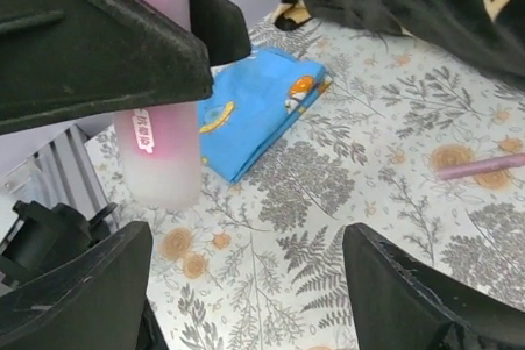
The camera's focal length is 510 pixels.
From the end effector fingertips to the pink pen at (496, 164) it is 393 mm.
